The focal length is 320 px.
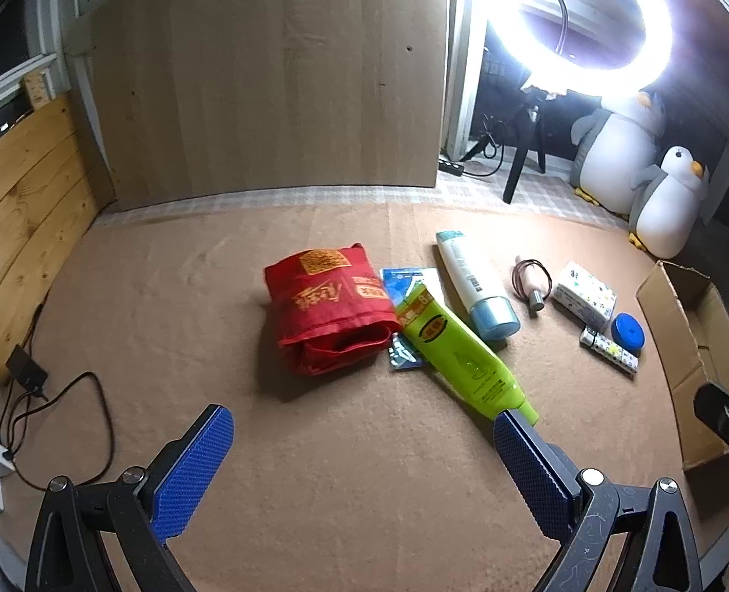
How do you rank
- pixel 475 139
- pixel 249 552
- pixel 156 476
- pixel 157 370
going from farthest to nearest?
pixel 475 139 → pixel 157 370 → pixel 249 552 → pixel 156 476

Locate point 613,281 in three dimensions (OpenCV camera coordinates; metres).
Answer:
(0.339, -0.025, 0.334)

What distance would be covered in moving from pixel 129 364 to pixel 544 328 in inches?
17.00

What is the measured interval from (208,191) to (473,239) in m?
0.400

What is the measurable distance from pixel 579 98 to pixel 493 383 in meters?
0.570

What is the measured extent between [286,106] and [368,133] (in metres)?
0.121

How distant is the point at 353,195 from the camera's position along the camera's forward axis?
432 millimetres

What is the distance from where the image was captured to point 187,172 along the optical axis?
1.373 feet

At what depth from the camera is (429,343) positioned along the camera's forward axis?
25.9 centimetres

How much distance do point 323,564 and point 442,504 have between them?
97 millimetres

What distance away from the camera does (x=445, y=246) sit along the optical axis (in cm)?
33.0

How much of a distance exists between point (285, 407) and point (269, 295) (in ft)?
0.397

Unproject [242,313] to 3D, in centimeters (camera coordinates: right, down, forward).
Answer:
(-12.1, 1.6, 29.8)

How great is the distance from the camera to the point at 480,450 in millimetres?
214

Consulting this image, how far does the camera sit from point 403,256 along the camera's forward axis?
0.349 m

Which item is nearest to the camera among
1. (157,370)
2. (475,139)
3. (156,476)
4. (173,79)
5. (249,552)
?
(156,476)

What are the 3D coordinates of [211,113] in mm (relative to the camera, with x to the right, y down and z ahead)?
(-219, -267, 364)

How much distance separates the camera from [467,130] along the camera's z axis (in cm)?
46.6

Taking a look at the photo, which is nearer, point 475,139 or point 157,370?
point 157,370

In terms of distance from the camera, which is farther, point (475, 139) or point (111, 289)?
point (475, 139)

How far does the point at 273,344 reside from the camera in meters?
0.276

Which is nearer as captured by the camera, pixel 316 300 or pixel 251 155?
pixel 316 300

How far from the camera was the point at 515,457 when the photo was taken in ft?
0.271
